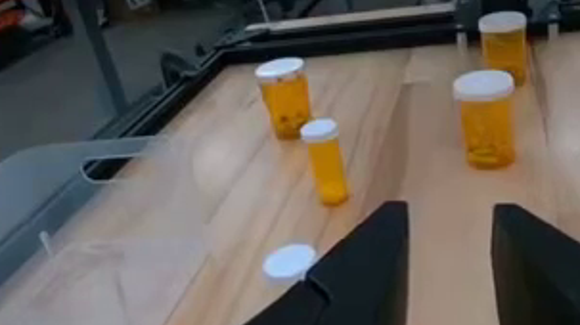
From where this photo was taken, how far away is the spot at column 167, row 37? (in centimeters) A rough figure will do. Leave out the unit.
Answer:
381
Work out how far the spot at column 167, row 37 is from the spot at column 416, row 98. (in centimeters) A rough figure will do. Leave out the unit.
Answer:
337
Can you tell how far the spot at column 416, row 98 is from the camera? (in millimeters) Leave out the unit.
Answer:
607
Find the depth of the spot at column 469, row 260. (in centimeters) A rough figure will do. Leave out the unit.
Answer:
37
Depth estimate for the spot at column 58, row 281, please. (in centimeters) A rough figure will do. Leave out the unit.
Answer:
46
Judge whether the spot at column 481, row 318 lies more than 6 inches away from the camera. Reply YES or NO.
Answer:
YES
